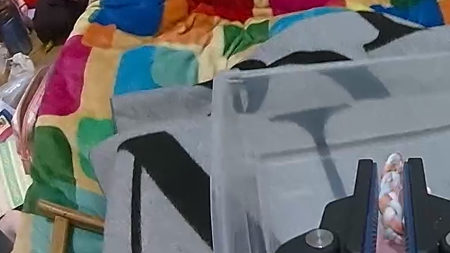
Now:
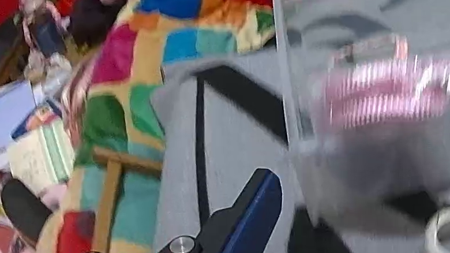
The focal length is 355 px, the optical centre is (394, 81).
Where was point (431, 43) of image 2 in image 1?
[422, 122]
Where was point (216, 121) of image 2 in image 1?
[154, 225]
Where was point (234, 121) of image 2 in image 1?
[175, 229]
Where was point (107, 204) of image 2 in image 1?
out of view
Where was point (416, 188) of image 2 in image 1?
out of view
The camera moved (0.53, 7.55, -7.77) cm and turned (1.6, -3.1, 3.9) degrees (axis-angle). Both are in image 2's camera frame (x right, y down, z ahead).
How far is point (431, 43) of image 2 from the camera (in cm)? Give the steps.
In image 1: (422, 122)
Lens distortion: small
Corrected for the turn = (422, 122) rotated by (-1.6, 3.1, -3.9) degrees = (445, 130)
Disparity in y = 130 − 43 = 87 px
Pixels from centre = 130 − 81 = 49 px
Depth = (focal length × move down − pixels from centre × move ahead) ÷ disparity = (355 × 7.55 − 49 × (-7.77)) ÷ 87 = (2680.25 − (-380.73)) ÷ 87 = 3060.98 ÷ 87 = 35.2 cm
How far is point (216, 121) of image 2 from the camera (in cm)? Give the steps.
In image 1: (154, 225)
Lens distortion: too large to triangulate
Depth ≈ 25.8 cm
